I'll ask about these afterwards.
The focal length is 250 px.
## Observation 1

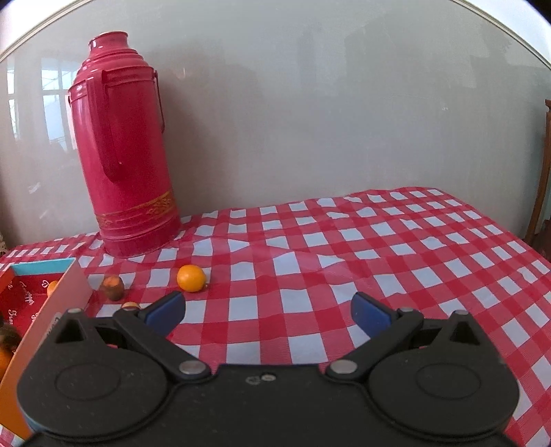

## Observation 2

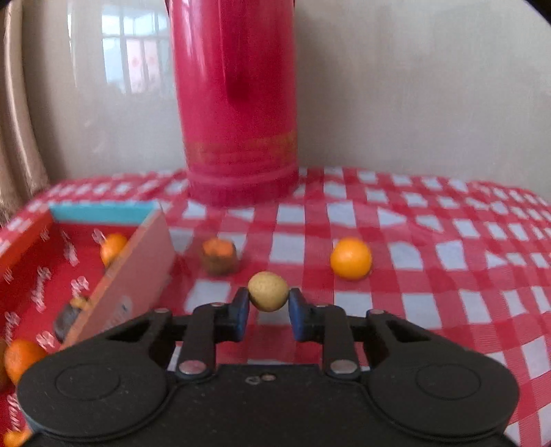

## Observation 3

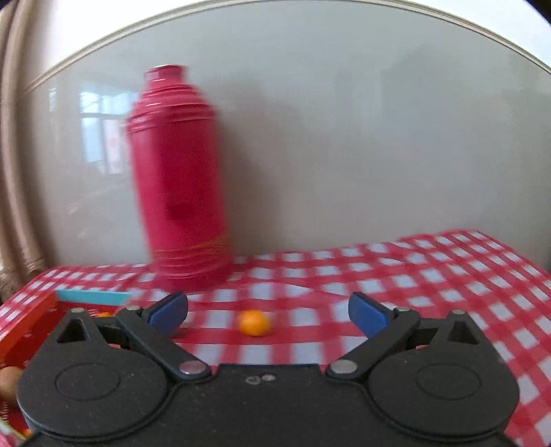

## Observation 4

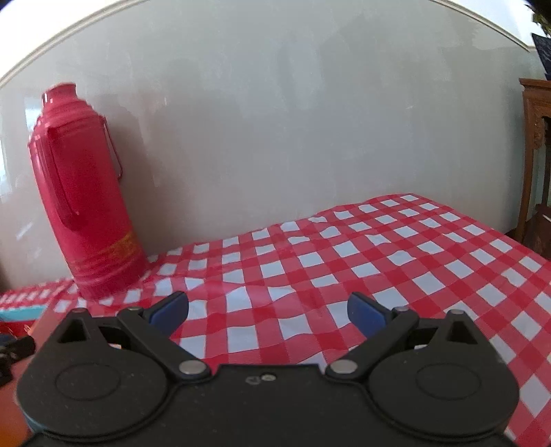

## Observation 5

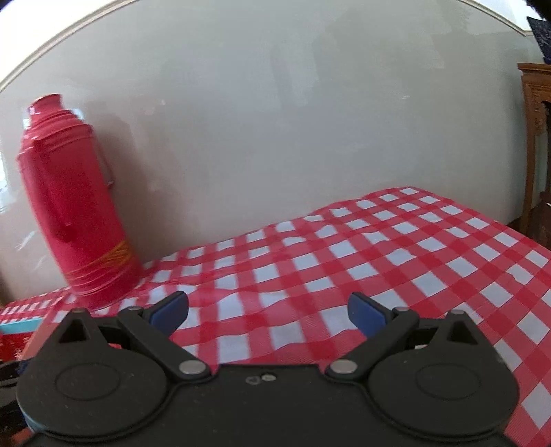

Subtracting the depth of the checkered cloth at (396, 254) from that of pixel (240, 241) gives 14.7 centimeters.
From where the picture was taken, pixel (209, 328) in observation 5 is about 26.7 centimeters away.
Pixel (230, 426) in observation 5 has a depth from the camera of 3.8 centimeters.
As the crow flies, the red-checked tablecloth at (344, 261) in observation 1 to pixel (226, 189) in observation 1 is 29.0 centimeters.
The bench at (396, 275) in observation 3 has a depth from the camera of 36.9 centimeters.
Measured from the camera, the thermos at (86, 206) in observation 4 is 30.7 centimeters away.
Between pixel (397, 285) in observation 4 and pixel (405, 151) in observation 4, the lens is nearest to pixel (397, 285) in observation 4.
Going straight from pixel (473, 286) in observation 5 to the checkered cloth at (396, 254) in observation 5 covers 11.4 centimeters.
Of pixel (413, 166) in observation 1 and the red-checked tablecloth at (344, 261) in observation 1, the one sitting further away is pixel (413, 166) in observation 1.
